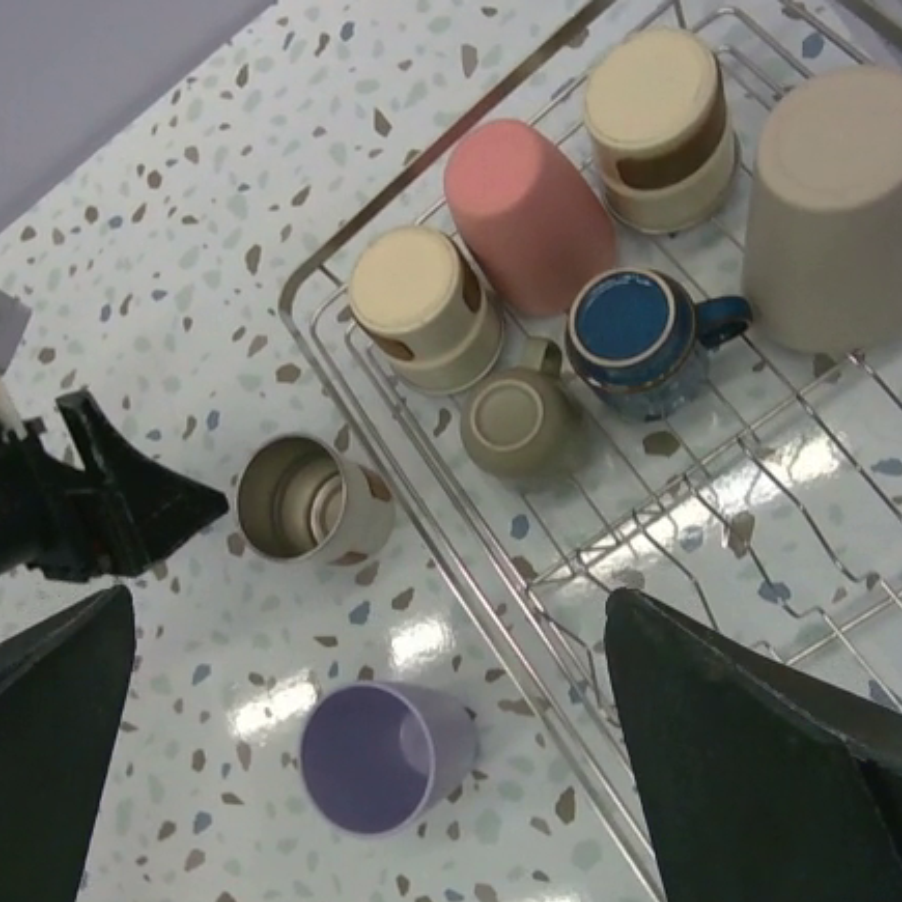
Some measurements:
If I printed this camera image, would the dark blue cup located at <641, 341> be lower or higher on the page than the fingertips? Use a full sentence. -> The dark blue cup located at <641, 341> is higher in the camera image.
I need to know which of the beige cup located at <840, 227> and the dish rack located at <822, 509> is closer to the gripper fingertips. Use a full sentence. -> Out of the beige cup located at <840, 227> and the dish rack, the TCP is closer to the beige cup.
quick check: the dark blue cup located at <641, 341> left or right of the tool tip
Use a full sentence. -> To reach the dark blue cup located at <641, 341>, the hand has to go right.
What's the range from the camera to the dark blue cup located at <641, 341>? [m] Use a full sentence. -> Seen from the camera, the dark blue cup located at <641, 341> lies at a depth of 0.381 m.
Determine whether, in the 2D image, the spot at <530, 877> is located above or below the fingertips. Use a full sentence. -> The spot at <530, 877> appears below the fingertips in the 2D image.
